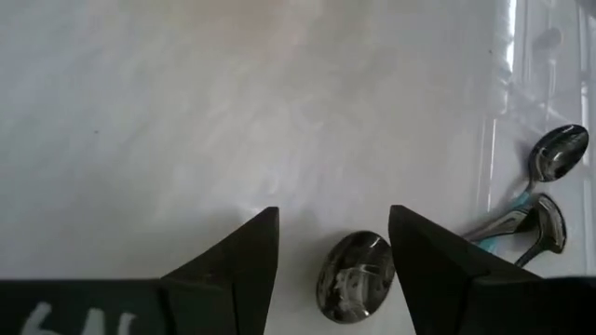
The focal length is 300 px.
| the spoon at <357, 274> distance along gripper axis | 1.1 cm. |
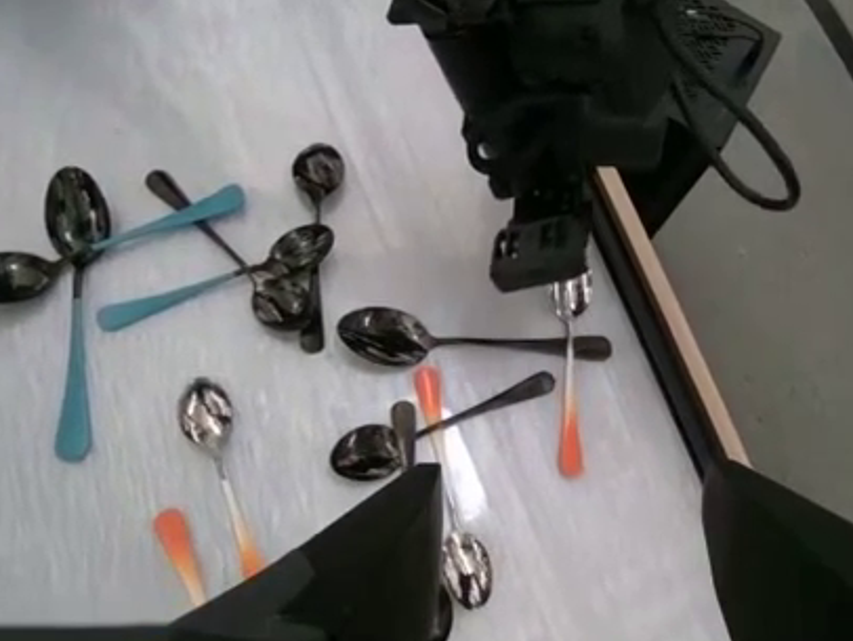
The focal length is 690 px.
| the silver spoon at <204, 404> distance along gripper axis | 33.3 cm. |
